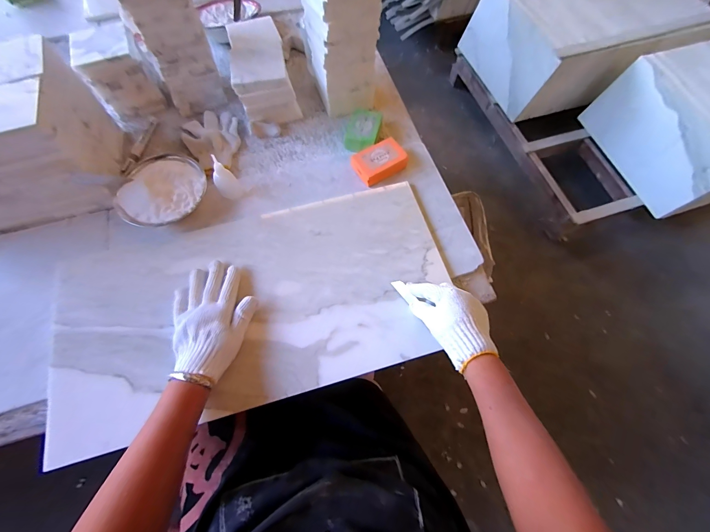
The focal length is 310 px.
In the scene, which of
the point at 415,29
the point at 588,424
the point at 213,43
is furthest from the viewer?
the point at 415,29

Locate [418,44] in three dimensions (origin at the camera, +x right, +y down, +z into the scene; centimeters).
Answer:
(41.9, -145.9, 204.6)

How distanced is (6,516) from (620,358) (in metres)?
2.62

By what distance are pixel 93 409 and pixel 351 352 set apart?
1.198ft

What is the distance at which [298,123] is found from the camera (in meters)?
0.67

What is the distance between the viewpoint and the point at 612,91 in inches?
56.40

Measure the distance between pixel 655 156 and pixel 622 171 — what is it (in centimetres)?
12.3

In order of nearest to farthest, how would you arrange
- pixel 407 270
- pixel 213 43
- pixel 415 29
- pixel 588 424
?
pixel 407 270 → pixel 213 43 → pixel 588 424 → pixel 415 29

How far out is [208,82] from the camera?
64.9cm

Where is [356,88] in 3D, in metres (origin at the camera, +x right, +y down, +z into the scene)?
(0.002, -0.362, 0.633)

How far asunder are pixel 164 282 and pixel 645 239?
1878mm

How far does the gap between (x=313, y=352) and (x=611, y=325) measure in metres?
1.41

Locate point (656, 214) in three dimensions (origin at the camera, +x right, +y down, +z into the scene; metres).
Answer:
(1.325, -0.224, 1.365)

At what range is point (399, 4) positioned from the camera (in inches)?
71.88

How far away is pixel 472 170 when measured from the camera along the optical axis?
1593 mm

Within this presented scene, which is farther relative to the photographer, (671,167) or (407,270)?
(671,167)

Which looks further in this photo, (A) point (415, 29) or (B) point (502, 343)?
(A) point (415, 29)

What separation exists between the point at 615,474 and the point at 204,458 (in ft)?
4.74

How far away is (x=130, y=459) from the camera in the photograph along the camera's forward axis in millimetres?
331

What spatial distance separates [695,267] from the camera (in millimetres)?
1465

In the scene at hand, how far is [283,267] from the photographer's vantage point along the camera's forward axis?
0.52m

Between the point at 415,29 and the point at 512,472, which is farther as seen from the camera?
the point at 415,29

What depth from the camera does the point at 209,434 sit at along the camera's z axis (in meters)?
0.53
